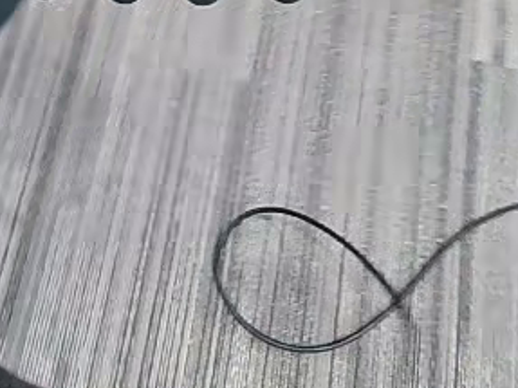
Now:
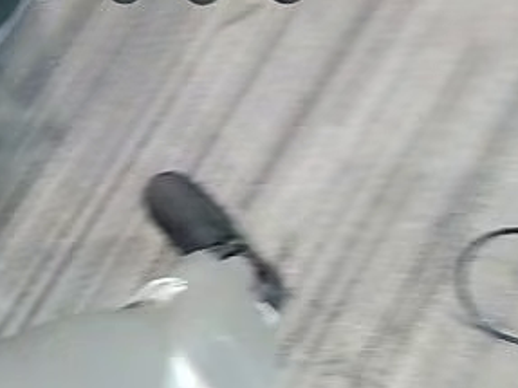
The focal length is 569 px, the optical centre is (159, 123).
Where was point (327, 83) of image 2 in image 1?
[37, 153]
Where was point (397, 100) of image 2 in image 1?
[116, 147]
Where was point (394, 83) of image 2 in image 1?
[107, 131]
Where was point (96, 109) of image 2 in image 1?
out of view
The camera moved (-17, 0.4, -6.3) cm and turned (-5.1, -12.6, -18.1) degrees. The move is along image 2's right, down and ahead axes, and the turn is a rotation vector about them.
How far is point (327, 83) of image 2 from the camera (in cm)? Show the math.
In image 1: (37, 153)
Lens distortion: small
With the camera's turn undone = (37, 153) rotated by (5.1, 12.6, 18.1) degrees = (167, 84)
Shift in x = 167 - 327 = -160 px
Pixels from centre = 167 - 159 = 8 px
Depth = (focal length * move right - pixels from centre * move ahead) / shift = (569 * (-17) - 8 * (-6.3)) / (-160) = (-9673 - (-50.4)) / (-160) = -9622.6 / (-160) = 60.1 cm
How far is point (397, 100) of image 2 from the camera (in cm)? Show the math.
In image 1: (116, 147)
Lens distortion: small
With the camera's turn undone = (116, 147) rotated by (5.1, 12.6, 18.1) degrees = (242, 102)
Shift in x = 242 - 397 = -155 px
Pixels from centre = 242 - 159 = 83 px
Depth = (focal length * move right - pixels from centre * move ahead) / shift = (569 * (-17) - 83 * (-6.3)) / (-155) = (-9673 - (-522.9)) / (-155) = -9150.1 / (-155) = 59.0 cm
